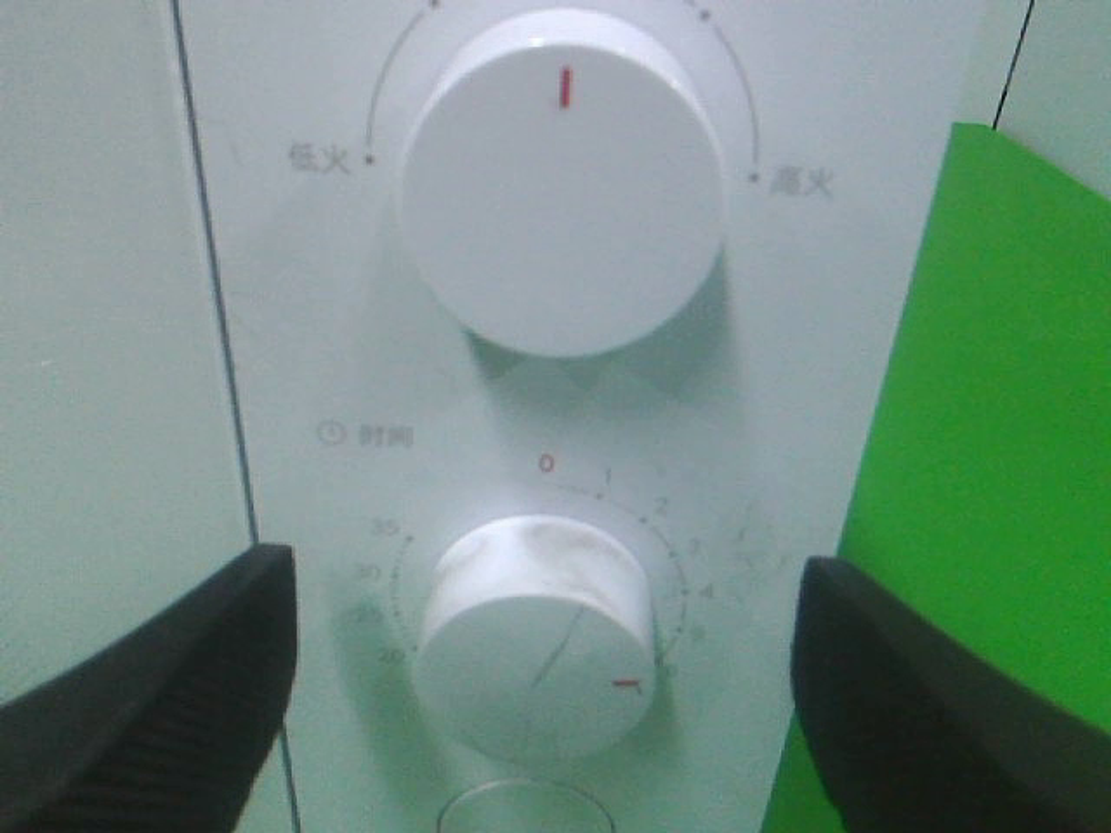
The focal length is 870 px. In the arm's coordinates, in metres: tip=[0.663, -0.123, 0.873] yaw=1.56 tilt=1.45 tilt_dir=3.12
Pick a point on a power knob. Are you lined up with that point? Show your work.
Power knob: pixel (559, 183)
Going straight down, the gripper lands at: (558, 609)
Gap right in the image ≈ -0.004 m
Gap up in the image ≈ 0.000 m
Image right, in the arm's axes = (cos(yaw), sin(yaw)) = (cos(1.56), sin(1.56)) = (0.011, 1.000)
Image up, in the arm's axes = (-sin(yaw), cos(yaw)) = (-1.000, 0.011)
Move = gap right × image right + gap up × image up = -0.004 × (0.011, 1.000) + 0.000 × (-1.000, 0.011) = (0.000, -0.004) m
New position = tip + move = (0.663, -0.123) + (0.000, -0.004) = (0.663, -0.127) m
Distance to move = √(0.000² + (-0.004)²) = 0.004 m
Lined up (within 0.02 m)? 0.004 < 0.02, so yes
